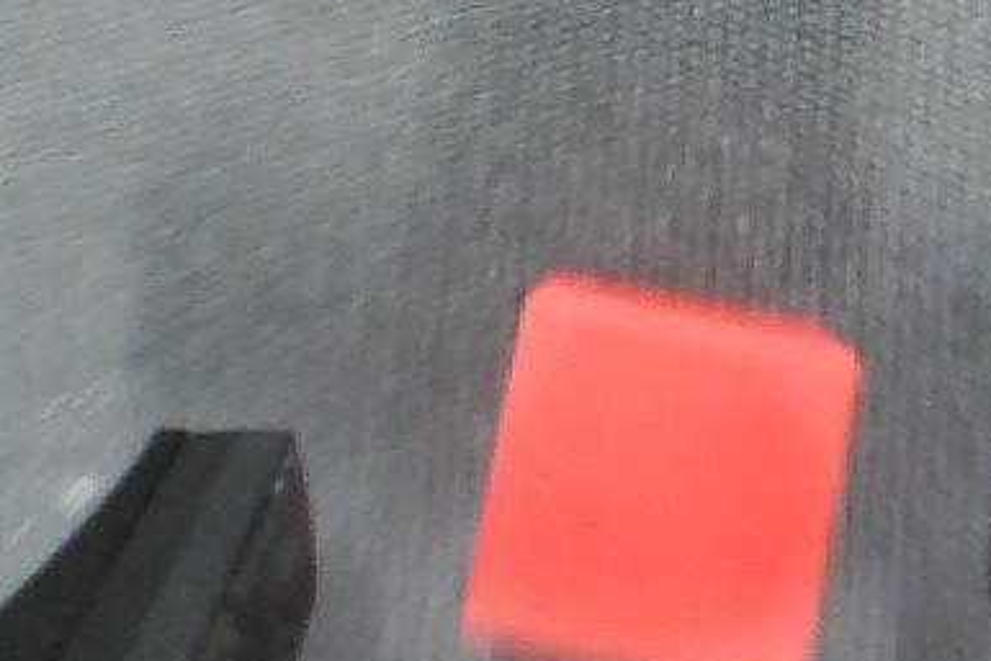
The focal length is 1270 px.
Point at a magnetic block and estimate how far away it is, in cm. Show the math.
Location: (675, 430)
Endpoints: (496, 459), (832, 524)
Size in the image = sqrt((832 - 496)^2 + (524 - 459)^2) = 342 px
Actual size: about 3.4 cm
Depth = focal length * actual size / size in the image = 1270 * 3.4 / 342 = 12.6 cm
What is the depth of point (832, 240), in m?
0.163
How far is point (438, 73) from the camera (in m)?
0.163
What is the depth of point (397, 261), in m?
0.163
